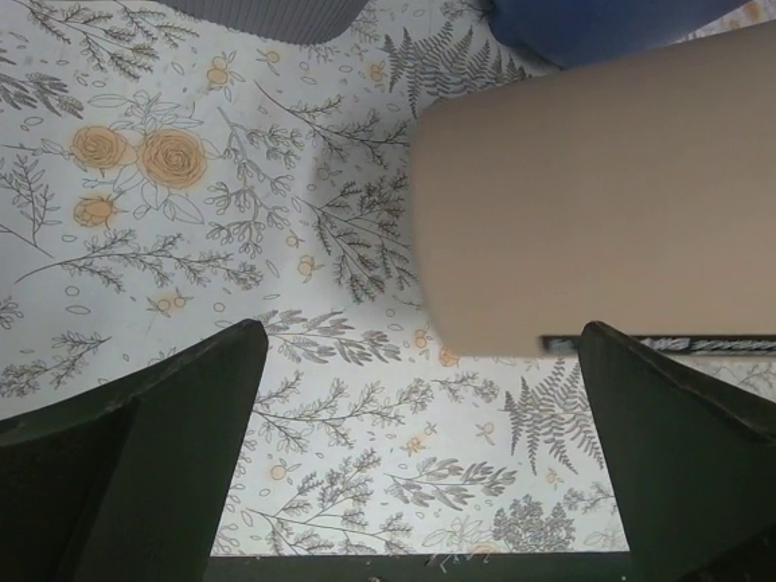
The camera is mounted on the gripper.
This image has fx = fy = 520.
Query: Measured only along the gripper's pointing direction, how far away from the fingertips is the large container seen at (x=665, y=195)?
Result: Something like 8 cm.
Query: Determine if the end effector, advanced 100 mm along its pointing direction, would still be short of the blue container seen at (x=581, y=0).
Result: yes
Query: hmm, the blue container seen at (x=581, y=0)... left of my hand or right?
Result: From what I can see, right.
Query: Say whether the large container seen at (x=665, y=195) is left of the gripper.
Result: no
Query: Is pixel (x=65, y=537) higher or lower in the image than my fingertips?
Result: Pixel (x=65, y=537) is lower in the image.
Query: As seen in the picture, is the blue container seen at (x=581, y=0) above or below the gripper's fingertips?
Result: In the picture, the blue container seen at (x=581, y=0) is above the gripper's fingertips.
